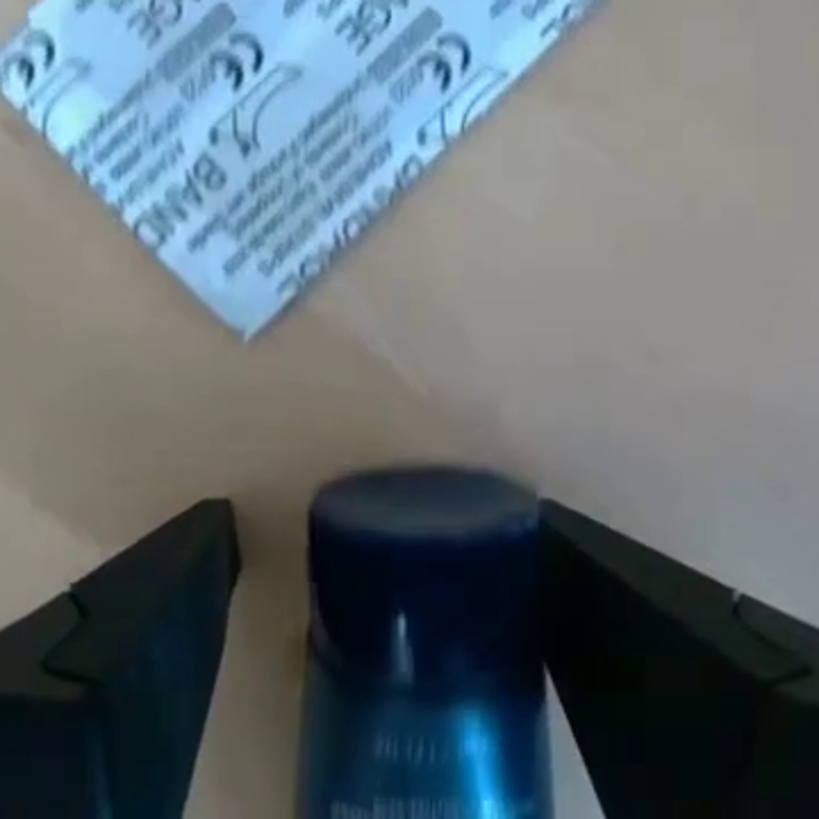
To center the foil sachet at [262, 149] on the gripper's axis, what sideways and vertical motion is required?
Left 1.8 cm and up 5.3 cm.
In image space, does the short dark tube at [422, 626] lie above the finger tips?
No.
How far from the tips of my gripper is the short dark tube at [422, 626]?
2.4 cm.
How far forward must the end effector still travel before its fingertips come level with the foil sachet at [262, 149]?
1.7 cm.
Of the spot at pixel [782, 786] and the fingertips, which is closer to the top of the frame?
The fingertips.
